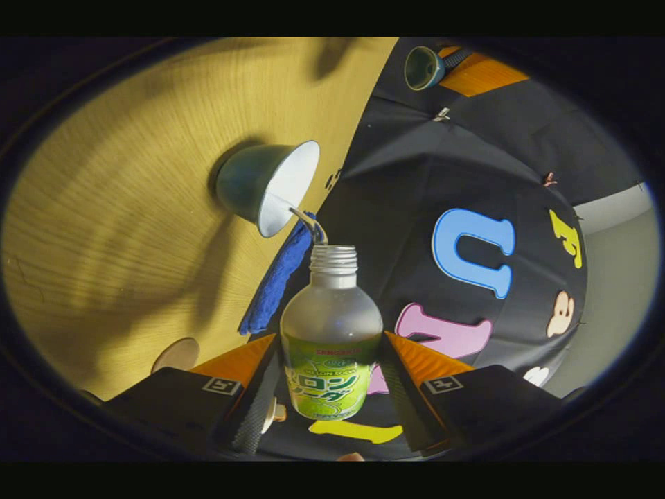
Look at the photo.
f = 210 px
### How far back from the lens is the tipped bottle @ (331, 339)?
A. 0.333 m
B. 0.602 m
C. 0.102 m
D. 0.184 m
C

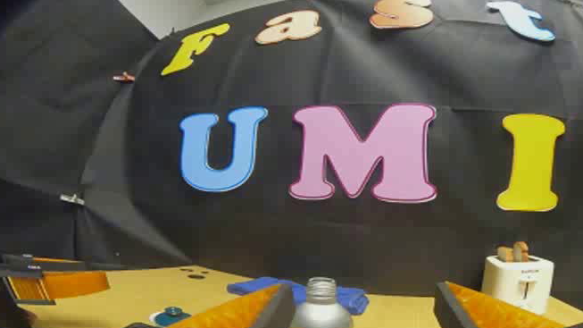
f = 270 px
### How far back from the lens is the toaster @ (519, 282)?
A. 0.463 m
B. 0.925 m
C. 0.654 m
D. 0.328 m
D

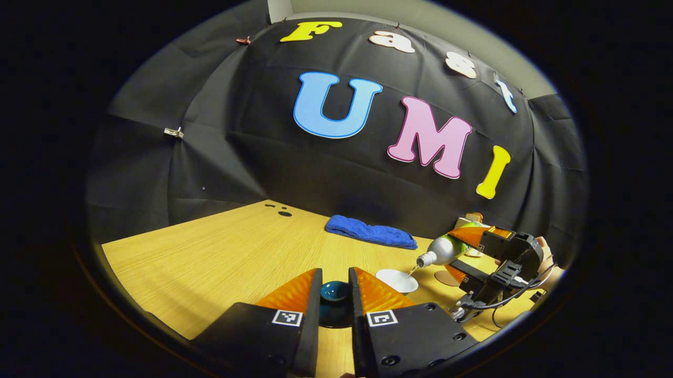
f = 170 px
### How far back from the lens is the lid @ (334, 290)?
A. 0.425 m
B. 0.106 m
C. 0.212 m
B

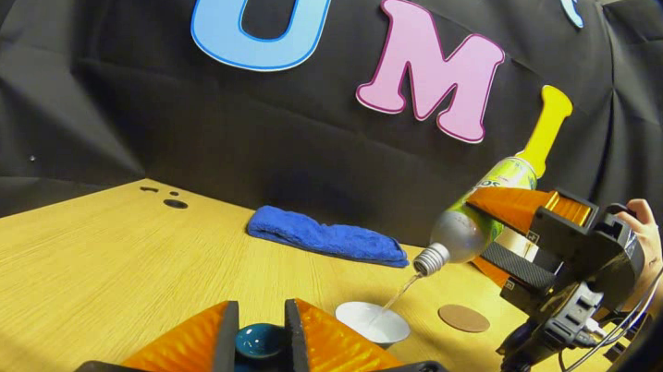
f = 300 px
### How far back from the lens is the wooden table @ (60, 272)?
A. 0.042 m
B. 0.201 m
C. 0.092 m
B

